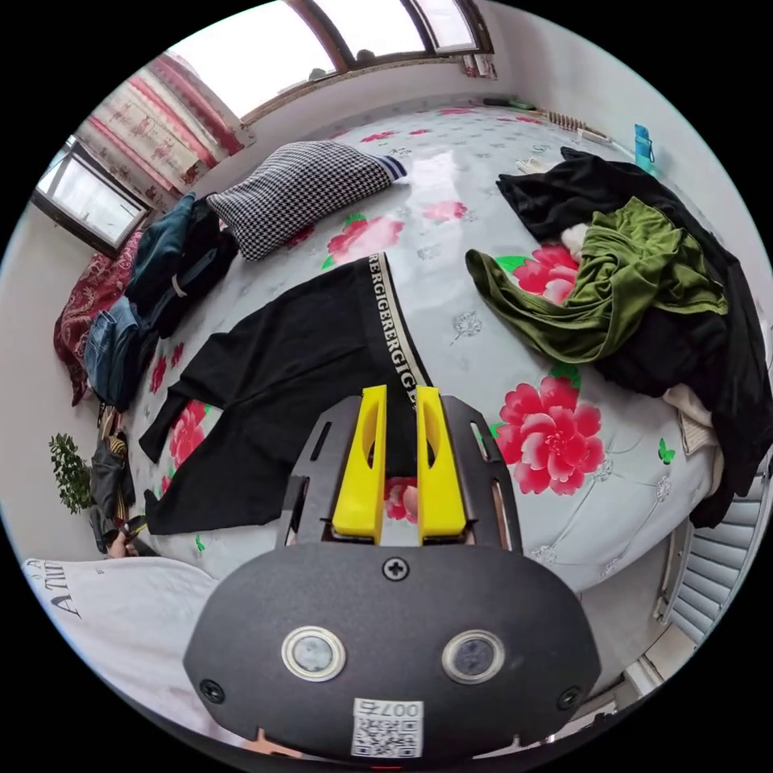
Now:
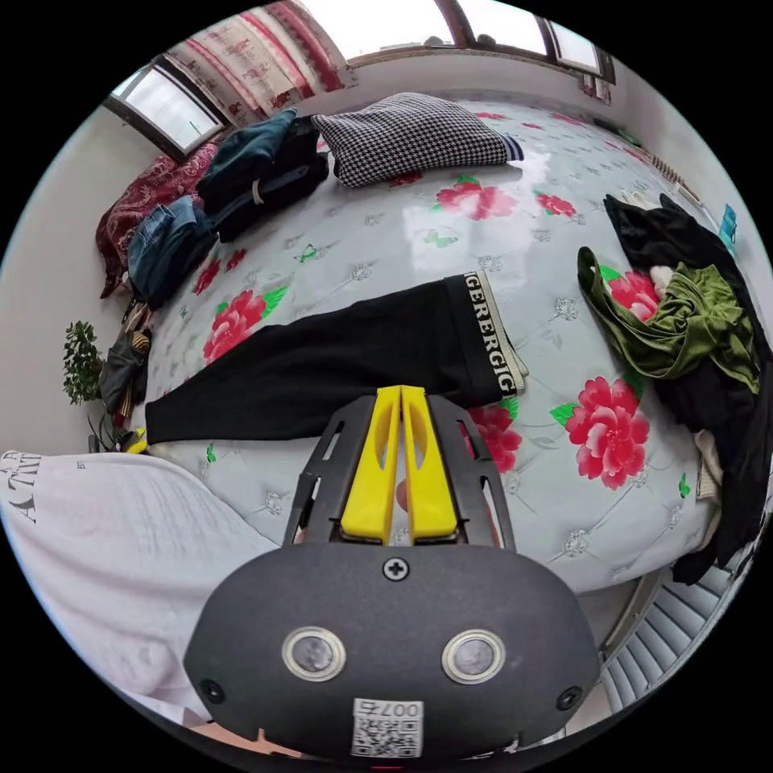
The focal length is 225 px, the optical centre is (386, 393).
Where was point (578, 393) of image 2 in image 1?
[499, 411]
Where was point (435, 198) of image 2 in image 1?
[326, 250]
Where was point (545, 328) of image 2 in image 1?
[447, 354]
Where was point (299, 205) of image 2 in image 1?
[218, 288]
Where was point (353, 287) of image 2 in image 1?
hidden
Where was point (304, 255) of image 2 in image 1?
hidden
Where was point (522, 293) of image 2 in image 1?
[417, 325]
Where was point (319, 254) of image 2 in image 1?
hidden
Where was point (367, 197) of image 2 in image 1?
[270, 267]
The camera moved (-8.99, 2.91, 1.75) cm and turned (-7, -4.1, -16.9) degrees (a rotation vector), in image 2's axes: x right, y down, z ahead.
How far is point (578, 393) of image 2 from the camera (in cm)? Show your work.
Same point in image 1: (499, 411)
Lens distortion: too large to triangulate
Depth by eye ≈ 20.6 cm
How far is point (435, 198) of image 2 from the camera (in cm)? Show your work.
Same point in image 1: (326, 250)
Lens distortion: too large to triangulate
Depth by eye ≈ 32.8 cm
